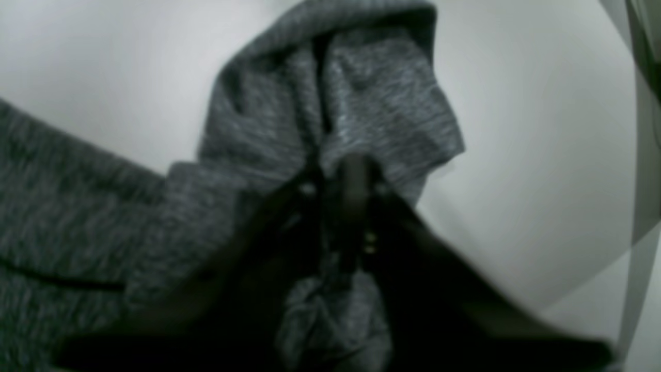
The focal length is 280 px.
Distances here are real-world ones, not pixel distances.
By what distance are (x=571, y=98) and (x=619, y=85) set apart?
0.393 feet

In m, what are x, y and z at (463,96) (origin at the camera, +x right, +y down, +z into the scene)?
(0.078, -0.057, 0.171)

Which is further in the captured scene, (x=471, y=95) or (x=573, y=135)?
(x=573, y=135)

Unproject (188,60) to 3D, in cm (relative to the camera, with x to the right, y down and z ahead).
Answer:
(-5.4, -4.7, 10.3)

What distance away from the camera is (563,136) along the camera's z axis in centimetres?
23.0

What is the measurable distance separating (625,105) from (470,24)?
26.0cm

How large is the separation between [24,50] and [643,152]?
512 millimetres

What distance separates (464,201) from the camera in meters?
0.17

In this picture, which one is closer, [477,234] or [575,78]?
[477,234]

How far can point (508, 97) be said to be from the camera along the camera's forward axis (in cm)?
19.3

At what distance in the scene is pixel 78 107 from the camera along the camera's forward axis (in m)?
0.09

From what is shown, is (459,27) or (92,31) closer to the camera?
(92,31)

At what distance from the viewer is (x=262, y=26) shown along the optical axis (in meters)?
0.12

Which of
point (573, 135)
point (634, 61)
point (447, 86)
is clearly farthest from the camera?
point (634, 61)

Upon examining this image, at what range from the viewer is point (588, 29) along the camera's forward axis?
0.26 m

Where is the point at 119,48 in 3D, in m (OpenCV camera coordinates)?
(-0.072, -0.046, 0.091)

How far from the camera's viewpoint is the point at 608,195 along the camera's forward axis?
0.883ft

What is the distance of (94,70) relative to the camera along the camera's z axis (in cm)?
8.8

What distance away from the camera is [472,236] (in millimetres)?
171

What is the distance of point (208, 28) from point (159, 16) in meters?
0.02

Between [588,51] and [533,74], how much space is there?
111 mm

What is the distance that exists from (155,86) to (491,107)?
0.19 meters

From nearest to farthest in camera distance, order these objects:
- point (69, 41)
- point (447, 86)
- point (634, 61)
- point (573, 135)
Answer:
1. point (69, 41)
2. point (447, 86)
3. point (573, 135)
4. point (634, 61)
